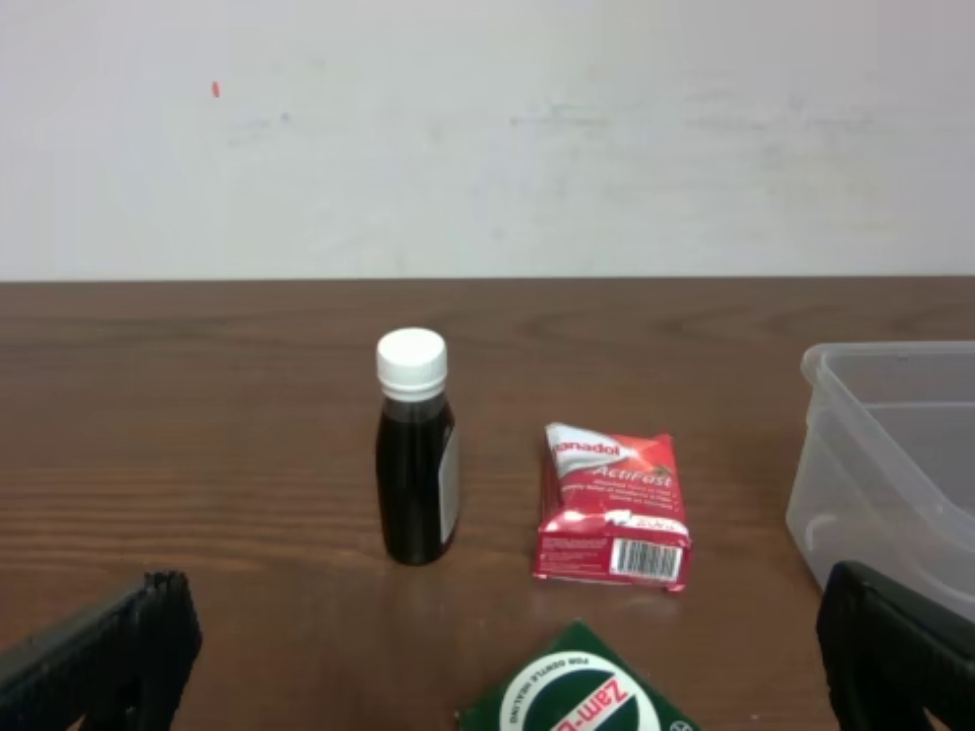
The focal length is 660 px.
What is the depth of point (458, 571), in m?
0.320
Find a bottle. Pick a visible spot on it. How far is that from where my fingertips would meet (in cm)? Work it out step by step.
Where the fingertips would meet: pixel (485, 600), depth ≈ 9.5 cm
Bottle: pixel (417, 476), depth ≈ 29.3 cm
Ahead = object depth − fingertip depth = 29.3 − 9.5 = 19.8 cm
Right of the fingertips ≈ -3.2 cm
Down from the fingertips ≈ 1.5 cm
Distance = √(ahead² + right² + down²) = √(19.8² + (-3.2)² + 1.5²) = 20.1 cm
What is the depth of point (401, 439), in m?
0.285
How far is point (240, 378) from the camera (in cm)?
47.3
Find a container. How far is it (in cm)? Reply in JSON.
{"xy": [967, 478], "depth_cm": 33.1}
